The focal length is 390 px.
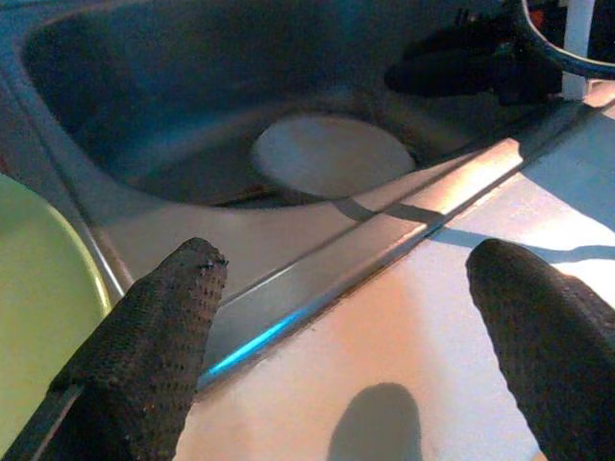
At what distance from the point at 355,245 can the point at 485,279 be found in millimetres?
74

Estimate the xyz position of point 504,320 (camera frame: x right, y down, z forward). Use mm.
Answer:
(43, 19, 85)

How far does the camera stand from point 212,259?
92 mm

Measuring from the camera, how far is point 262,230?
0.169 metres

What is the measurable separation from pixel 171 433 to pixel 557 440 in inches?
2.66

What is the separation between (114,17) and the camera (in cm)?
35.6

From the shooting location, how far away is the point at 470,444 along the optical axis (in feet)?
0.397

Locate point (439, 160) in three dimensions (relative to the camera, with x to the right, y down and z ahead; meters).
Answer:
(0.071, -0.039, 0.214)

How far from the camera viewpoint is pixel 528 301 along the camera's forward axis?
0.251 feet

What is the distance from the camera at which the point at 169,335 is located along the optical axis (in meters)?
0.069

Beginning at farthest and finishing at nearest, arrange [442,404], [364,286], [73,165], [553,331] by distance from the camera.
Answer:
1. [73,165]
2. [364,286]
3. [442,404]
4. [553,331]

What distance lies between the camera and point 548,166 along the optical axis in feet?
0.712

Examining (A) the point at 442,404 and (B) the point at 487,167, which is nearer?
(A) the point at 442,404

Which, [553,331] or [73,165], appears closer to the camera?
[553,331]

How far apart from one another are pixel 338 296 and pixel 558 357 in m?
0.089

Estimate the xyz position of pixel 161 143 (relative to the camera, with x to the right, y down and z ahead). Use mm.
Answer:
(-165, -100, 438)

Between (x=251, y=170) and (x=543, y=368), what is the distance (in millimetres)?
405

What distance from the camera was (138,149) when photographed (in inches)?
16.54

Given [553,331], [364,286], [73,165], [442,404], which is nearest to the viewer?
[553,331]

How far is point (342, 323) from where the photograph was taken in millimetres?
144

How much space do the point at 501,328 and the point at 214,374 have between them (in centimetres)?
8.6

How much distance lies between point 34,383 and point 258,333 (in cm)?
7.0

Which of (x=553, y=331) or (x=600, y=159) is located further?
(x=600, y=159)
